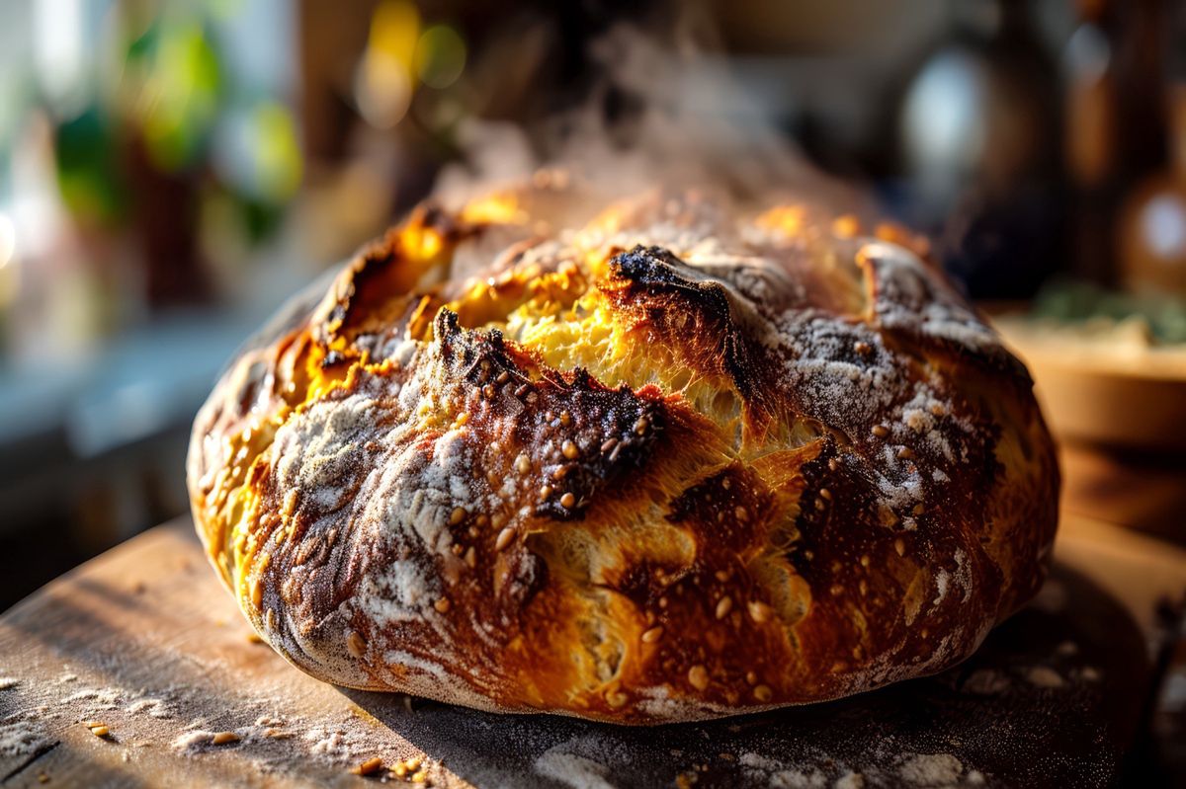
Please tell me how long the golden brown crust at (x=628, y=463) is.
A. 31 centimetres
B. 22 centimetres
B
